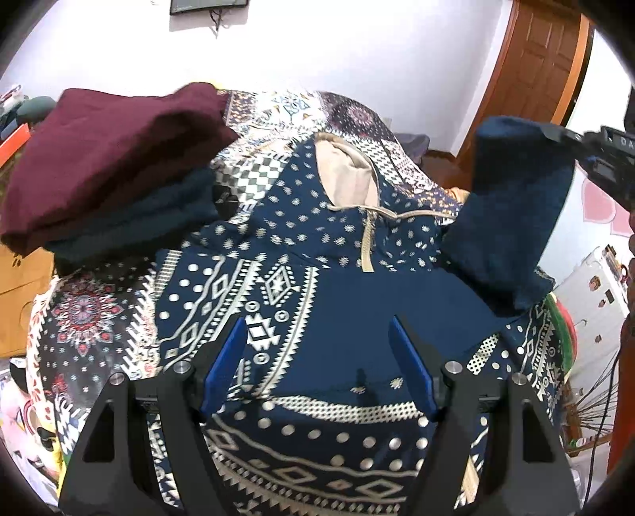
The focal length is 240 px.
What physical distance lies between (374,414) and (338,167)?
1.091 ft

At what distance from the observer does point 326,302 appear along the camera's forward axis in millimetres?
248

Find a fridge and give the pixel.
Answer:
(595, 286)

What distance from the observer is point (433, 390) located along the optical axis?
0.210 feet

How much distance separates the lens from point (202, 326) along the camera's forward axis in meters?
0.20

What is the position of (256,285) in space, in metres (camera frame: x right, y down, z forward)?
(-0.062, 0.030, 0.240)

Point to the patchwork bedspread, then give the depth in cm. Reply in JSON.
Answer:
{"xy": [357, 115], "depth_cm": 65.7}

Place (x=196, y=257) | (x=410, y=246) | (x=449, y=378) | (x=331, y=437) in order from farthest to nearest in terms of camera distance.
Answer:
(x=410, y=246) → (x=196, y=257) → (x=331, y=437) → (x=449, y=378)

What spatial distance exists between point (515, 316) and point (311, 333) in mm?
221

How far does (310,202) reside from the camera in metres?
0.33

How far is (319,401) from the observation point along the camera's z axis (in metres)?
0.17

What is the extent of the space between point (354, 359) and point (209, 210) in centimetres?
22.7

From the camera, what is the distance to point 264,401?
0.16 metres

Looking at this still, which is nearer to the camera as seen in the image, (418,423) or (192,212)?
(418,423)

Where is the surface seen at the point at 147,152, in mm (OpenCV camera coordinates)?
(-151, -92, 162)

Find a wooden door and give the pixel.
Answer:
(540, 60)

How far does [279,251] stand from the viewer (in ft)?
0.90

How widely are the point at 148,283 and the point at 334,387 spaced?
226 mm

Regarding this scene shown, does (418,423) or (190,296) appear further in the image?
(190,296)

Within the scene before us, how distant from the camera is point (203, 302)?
21.5 centimetres
